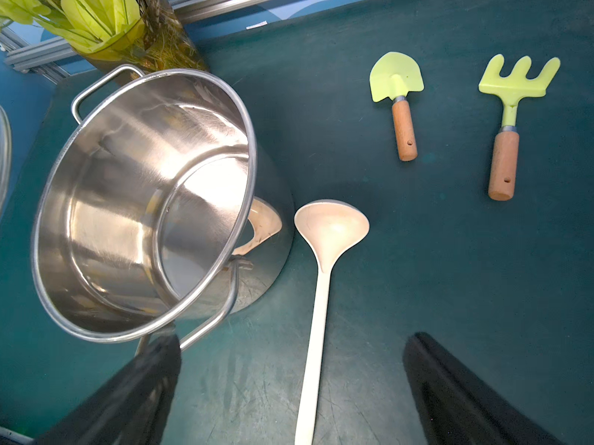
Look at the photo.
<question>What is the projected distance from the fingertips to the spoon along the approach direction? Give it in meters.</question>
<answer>0.215 m</answer>
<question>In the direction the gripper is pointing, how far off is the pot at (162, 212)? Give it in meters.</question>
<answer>0.324 m</answer>
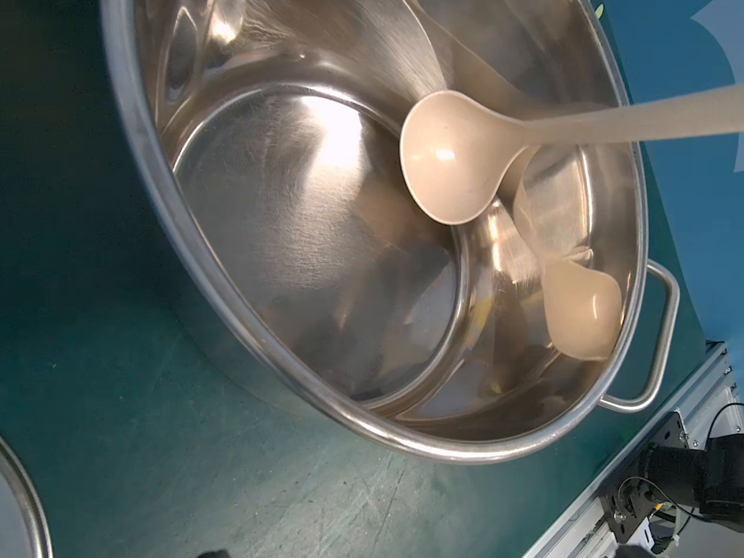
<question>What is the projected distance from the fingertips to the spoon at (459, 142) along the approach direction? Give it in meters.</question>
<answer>0.253 m</answer>
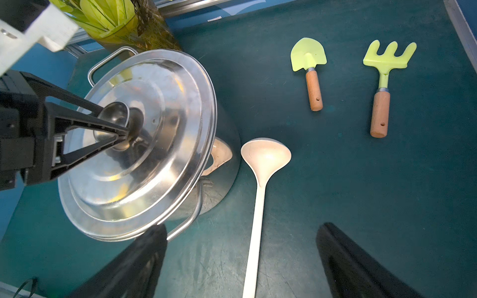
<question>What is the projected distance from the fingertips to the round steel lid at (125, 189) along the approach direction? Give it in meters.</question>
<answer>0.090 m</answer>
